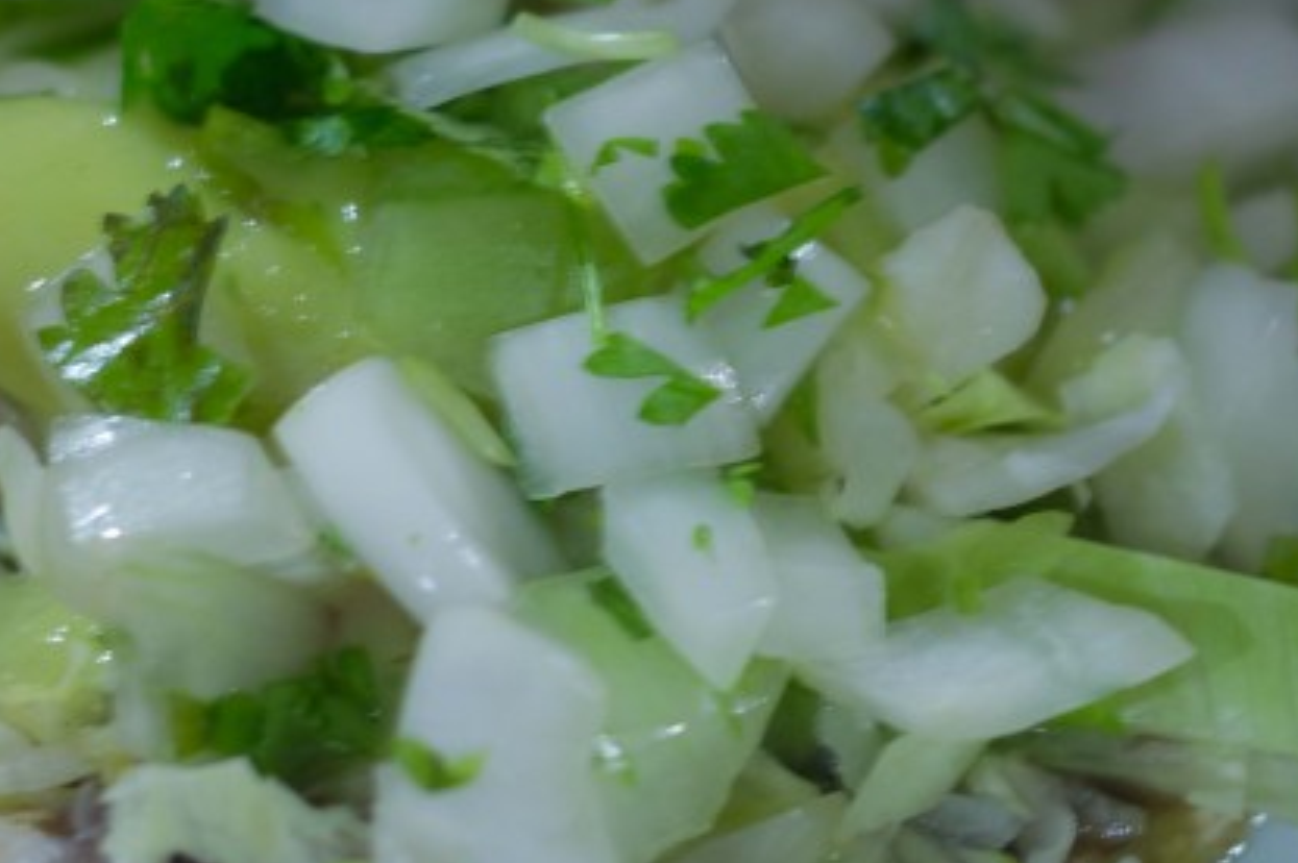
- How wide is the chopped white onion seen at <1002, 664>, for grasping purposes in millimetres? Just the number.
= 7
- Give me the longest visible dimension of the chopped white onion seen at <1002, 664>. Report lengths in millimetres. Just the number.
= 18
